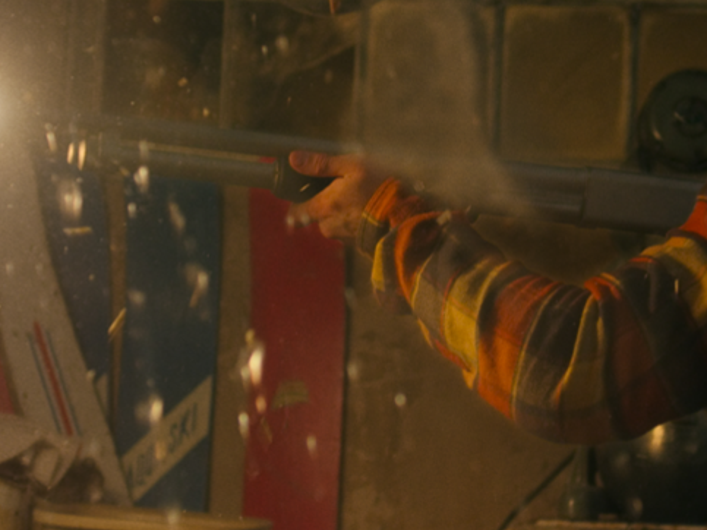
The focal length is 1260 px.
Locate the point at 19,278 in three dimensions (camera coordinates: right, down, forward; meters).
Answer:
(-0.89, 0.04, 3.49)

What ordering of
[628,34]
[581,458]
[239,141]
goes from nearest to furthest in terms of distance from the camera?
1. [239,141]
2. [581,458]
3. [628,34]

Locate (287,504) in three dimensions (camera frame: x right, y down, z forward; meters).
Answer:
(-0.18, 0.68, 3.62)

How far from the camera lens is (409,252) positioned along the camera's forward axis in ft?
3.86

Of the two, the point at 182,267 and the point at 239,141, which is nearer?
the point at 239,141

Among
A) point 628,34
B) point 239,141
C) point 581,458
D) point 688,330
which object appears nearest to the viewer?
point 688,330

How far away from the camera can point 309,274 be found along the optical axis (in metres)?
3.67

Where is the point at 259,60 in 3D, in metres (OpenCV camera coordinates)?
(-0.28, -0.61, 3.77)

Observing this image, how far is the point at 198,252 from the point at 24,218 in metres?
0.48

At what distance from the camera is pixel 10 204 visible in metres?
3.51

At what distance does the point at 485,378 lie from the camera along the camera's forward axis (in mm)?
1047

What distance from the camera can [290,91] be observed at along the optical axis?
375 cm

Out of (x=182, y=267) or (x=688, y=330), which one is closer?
(x=688, y=330)

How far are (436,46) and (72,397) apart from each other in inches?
56.0

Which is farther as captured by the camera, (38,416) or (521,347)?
(38,416)

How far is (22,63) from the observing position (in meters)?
3.78

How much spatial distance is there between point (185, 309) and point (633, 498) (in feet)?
4.73

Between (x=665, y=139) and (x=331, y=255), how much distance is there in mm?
1016

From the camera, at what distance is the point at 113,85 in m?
3.81

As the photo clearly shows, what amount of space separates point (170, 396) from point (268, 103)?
2.94 ft

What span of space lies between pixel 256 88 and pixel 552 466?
1.40 m

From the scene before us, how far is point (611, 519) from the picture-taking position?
2.88m

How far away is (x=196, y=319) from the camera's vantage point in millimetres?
3673
